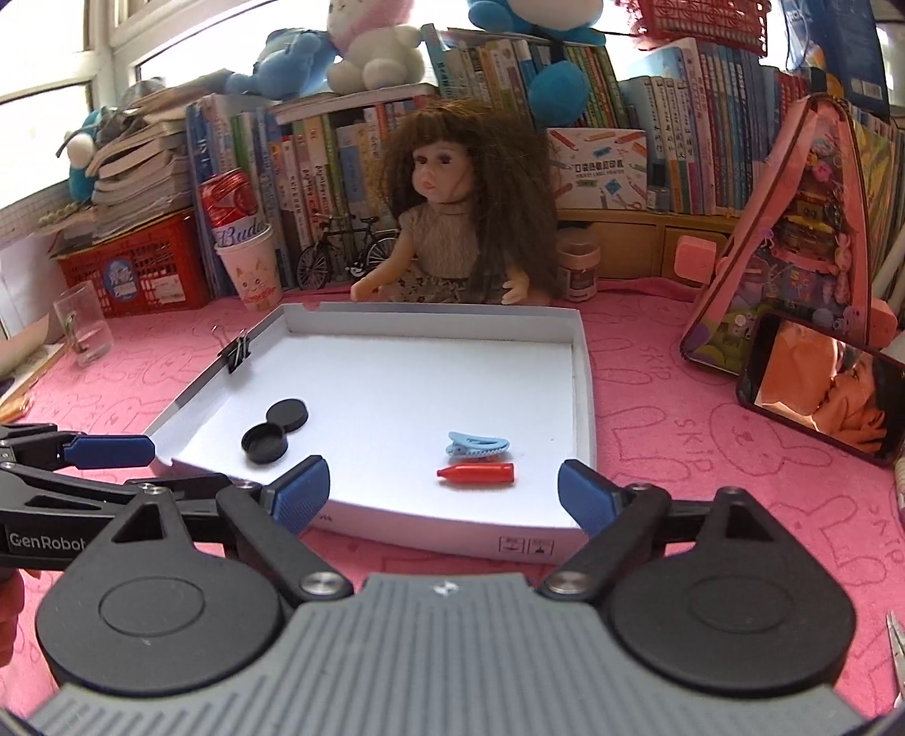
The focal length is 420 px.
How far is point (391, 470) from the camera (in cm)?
26.4
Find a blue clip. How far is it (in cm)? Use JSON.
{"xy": [466, 445], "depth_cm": 25.8}
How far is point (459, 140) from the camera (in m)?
0.347
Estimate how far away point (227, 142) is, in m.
0.458
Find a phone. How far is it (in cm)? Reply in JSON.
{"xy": [793, 381], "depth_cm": 24.4}
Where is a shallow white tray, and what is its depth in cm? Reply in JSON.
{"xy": [388, 379], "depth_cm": 34.9}
